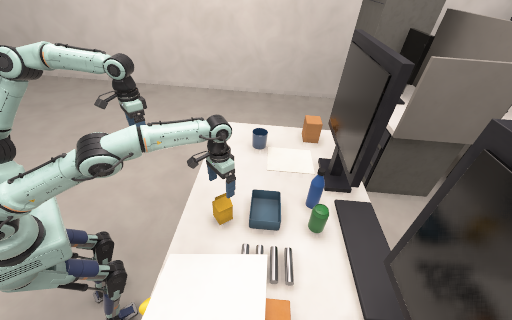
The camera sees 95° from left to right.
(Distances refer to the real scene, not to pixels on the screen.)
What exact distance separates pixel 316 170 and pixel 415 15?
171.1 cm

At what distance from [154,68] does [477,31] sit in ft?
12.44

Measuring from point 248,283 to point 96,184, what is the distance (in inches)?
76.47

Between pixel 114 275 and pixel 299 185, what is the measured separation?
911 millimetres

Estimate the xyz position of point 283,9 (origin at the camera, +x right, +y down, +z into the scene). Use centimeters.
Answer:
(35.9, -196.2, 307.3)

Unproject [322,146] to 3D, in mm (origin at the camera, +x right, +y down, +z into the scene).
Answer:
(387, -79, 1373)

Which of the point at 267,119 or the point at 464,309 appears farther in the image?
the point at 267,119

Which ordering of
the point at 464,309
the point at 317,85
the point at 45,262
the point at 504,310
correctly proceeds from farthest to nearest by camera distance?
1. the point at 317,85
2. the point at 45,262
3. the point at 464,309
4. the point at 504,310

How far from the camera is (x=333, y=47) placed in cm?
331.3

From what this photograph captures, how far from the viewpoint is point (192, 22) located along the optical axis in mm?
3237

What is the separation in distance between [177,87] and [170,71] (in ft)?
0.83

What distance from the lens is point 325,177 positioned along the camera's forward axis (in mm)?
1125

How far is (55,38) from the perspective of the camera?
348.7 cm

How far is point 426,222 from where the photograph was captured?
1.616ft

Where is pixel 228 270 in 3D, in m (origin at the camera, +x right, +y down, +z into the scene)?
(-0.082, 0.328, 0.699)

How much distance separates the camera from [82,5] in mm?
3198

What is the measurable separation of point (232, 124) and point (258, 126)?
6.59 inches

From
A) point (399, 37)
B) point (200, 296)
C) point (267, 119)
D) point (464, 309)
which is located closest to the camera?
point (464, 309)

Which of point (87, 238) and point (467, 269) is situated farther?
point (87, 238)

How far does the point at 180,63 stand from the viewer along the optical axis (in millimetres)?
3591

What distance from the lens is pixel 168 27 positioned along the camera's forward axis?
3295 millimetres

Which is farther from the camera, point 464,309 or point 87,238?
point 87,238

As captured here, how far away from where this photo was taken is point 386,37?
2.01m
